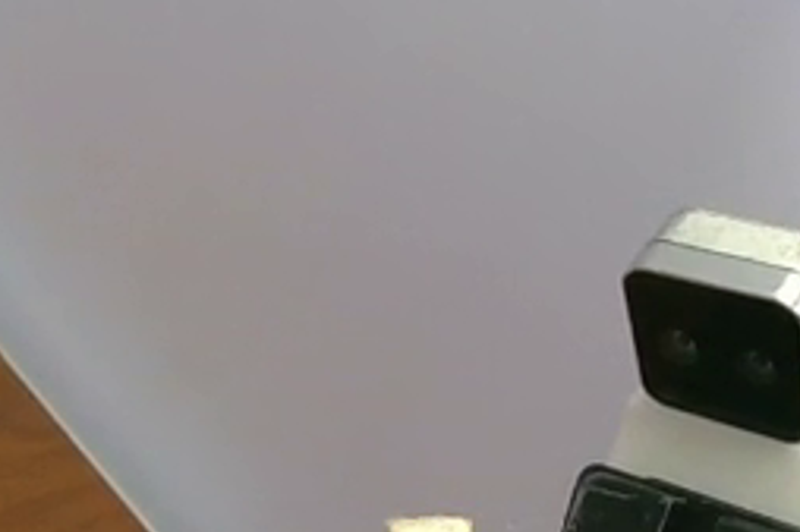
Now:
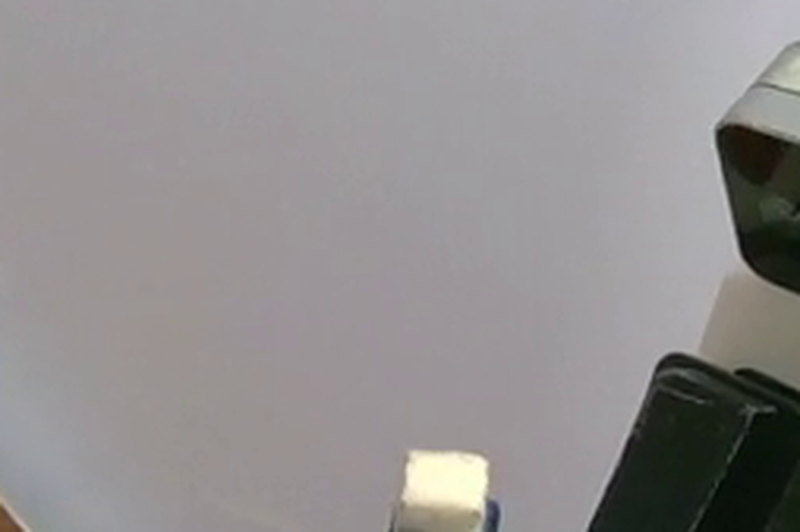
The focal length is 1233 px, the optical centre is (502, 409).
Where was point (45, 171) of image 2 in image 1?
[199, 253]
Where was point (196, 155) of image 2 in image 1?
[329, 231]
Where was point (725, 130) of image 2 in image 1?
moved
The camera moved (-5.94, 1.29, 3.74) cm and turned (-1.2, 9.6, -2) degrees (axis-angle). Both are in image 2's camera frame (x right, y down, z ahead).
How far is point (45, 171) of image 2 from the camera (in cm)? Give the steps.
In image 1: (199, 253)
Lens distortion: small
With the camera's turn undone = (199, 253) rotated by (1.2, -9.6, 2) degrees = (-26, 202)
Parallax in x = -26 - 45 = -71 px
Pixels from centre = -26 - 502 = -528 px
Depth = (focal length × move right - pixels from centre × move ahead) / parallax = (1233 × (-5.94) - (-528) × 3.74) / (-71) = (-7324.02 - (-1974.72)) / (-71) = -5349.3 / (-71) = 75.3 cm
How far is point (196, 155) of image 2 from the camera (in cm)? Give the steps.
In image 1: (329, 231)
Lens distortion: small
With the camera's turn undone = (329, 231) rotated by (1.2, -9.6, 2) degrees = (117, 187)
Parallax in x = 117 - 196 = -79 px
Pixels from centre = 117 - 502 = -385 px
Depth = (focal length × move right - pixels from centre × move ahead) / parallax = (1233 × (-5.94) - (-385) × 3.74) / (-79) = (-7324.02 - (-1439.9)) / (-79) = -5884.12 / (-79) = 74.5 cm
